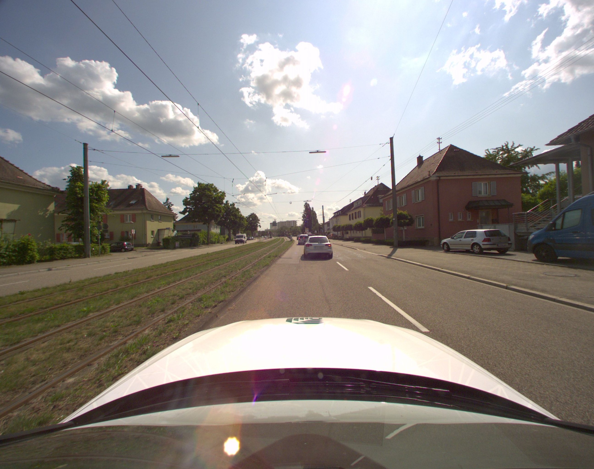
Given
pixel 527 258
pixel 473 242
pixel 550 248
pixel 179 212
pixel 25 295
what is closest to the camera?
pixel 25 295

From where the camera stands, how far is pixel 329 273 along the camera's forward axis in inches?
341

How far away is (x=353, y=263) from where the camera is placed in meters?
11.4

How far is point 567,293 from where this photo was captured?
16.7ft

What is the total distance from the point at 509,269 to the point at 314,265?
7.48 m

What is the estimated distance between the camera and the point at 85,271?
12.3 m

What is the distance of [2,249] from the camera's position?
48.8ft

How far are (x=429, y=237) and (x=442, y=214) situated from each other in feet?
8.36

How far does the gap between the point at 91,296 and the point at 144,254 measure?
884 inches

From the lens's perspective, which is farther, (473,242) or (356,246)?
(356,246)

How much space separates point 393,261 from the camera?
11.9 meters

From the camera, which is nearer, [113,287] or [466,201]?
[113,287]

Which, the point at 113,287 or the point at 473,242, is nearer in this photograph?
the point at 113,287

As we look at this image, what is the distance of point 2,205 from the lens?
1823cm

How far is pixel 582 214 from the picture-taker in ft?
26.4

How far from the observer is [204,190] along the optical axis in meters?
40.9

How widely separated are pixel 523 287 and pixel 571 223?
5.57 metres

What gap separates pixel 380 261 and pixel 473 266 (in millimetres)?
4092

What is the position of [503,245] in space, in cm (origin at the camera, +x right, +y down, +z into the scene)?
(1112, 68, 1221)

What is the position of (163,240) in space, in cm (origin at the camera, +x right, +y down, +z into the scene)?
(-2108, 106, 3399)

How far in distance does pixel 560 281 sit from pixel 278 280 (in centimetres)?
816

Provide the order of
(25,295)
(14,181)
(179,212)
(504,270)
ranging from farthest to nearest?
(179,212) > (14,181) > (504,270) > (25,295)

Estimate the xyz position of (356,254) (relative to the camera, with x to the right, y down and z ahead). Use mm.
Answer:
(4077, 1563, 16382)
